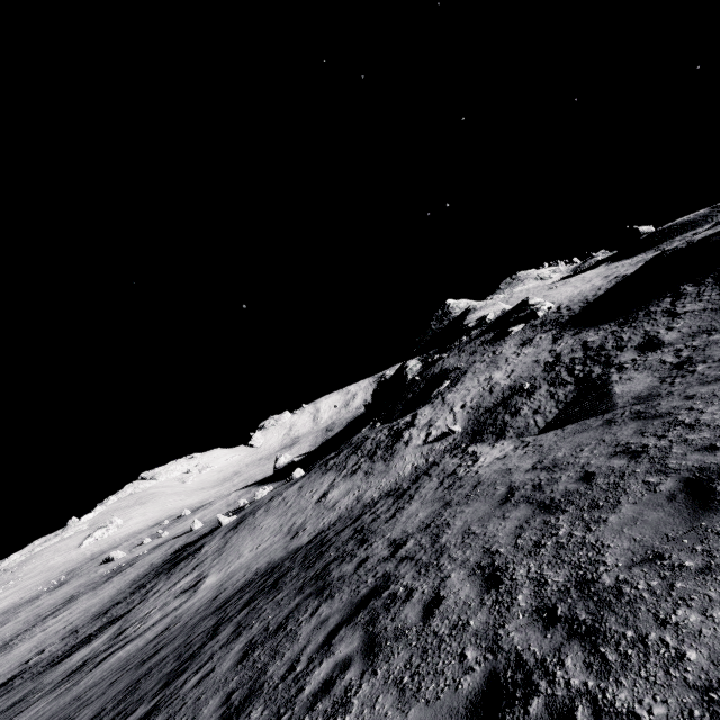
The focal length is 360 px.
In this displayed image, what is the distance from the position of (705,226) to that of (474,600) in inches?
2358

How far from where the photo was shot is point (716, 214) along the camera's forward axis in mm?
45656

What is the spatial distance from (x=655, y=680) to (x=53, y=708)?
1802cm

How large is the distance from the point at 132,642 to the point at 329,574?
1185 cm

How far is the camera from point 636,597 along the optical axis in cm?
382

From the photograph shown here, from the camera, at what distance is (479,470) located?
12594mm

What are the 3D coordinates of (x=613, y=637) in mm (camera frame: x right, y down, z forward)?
(2479, 2710, 3518)

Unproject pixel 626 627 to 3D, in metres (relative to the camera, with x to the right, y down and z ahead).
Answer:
(2.62, 2.64, 3.55)

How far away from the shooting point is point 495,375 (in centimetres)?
2778

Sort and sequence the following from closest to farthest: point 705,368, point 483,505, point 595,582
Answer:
point 595,582
point 483,505
point 705,368

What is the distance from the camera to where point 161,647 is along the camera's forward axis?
12195 millimetres

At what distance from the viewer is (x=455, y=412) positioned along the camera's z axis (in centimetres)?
2455

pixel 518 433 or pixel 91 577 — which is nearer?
pixel 518 433

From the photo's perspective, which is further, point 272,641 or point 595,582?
point 272,641

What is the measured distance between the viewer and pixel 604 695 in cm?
304

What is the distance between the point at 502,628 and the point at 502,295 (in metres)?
74.6

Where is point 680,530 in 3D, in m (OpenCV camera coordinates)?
(3.94, 2.10, 4.43)

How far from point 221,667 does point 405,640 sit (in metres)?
5.23

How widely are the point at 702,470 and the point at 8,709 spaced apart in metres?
25.3

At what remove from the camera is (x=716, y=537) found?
158 inches

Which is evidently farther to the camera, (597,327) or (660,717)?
(597,327)

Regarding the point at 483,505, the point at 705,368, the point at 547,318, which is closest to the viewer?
the point at 483,505

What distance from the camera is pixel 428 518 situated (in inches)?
406
